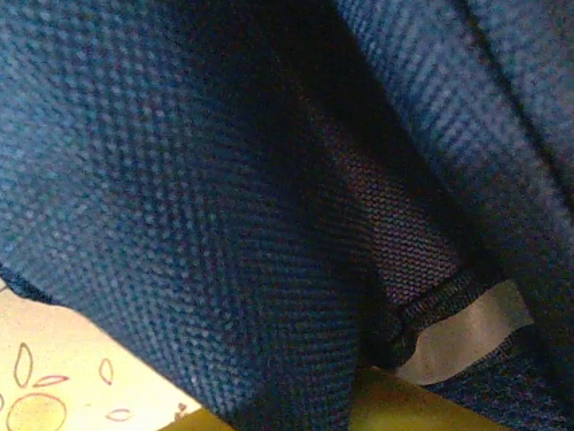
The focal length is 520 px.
Q: If you measured straight from the point at column 101, row 129 to the point at column 307, row 293 with a ruler, what would you get?
A: about 0.031 m
Q: If you measured straight from the point at column 295, row 424 to the point at column 230, row 392 with a ruler, what would you get?
A: about 0.010 m
Q: If you measured straight from the point at column 145, row 257 to the point at column 565, row 171 with a ruler, what would you get?
A: about 0.052 m
